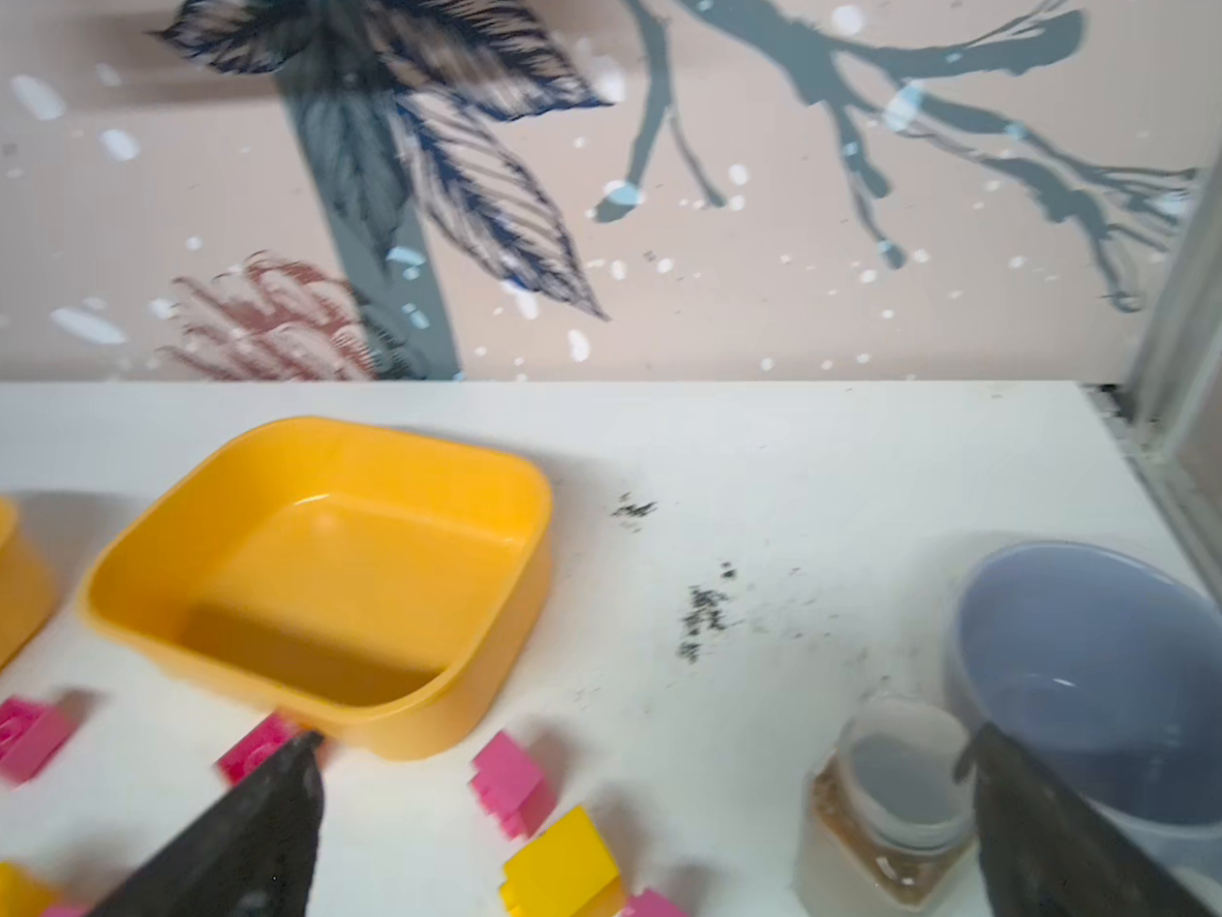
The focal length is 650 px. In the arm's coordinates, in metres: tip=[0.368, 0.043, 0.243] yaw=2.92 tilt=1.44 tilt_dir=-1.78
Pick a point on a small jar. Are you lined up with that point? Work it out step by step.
Small jar: at (891, 810)
Spot straight below the gripper: below the image
Gap right in the image ≈ 0.066 m
Gap up in the image ≈ 0.045 m
Image right, in the arm's axes = (cos(yaw), sin(yaw)) = (cos(2.92), sin(2.92)) = (-0.976, 0.220)
Image up, in the arm's axes = (-sin(yaw), cos(yaw)) = (-0.220, -0.976)
Move = gap right × image right + gap up × image up = 0.066 × (-0.976, 0.220) + 0.045 × (-0.220, -0.976) = (-0.074, -0.029) m
Target = tip + move = (0.368, 0.043) + (-0.074, -0.029) = (0.294, 0.014) m
Distance to move = √((-0.074)² + (-0.029)²) = 0.079 m
Lined up (within 0.02 m)? 0.079 ≥ 0.02, so no
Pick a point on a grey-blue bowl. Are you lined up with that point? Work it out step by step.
Grey-blue bowl: at (1120, 688)
Spot straight below the gripper: below the image
Gap right in the image ≈ 0.206 m
Gap up in the image ≈ 0.123 m
Image right, in the arm's axes = (cos(yaw), sin(yaw)) = (cos(2.92), sin(2.92)) = (-0.976, 0.220)
Image up, in the arm's axes = (-sin(yaw), cos(yaw)) = (-0.220, -0.976)
Move = gap right × image right + gap up × image up = 0.206 × (-0.976, 0.220) + 0.123 × (-0.220, -0.976) = (-0.228, -0.075) m
Target = tip + move = (0.368, 0.043) + (-0.228, -0.075) = (0.140, -0.032) m
Distance to move = √((-0.228)² + (-0.075)²) = 0.240 m
Lined up (within 0.02 m)? 0.240 ≥ 0.02, so no
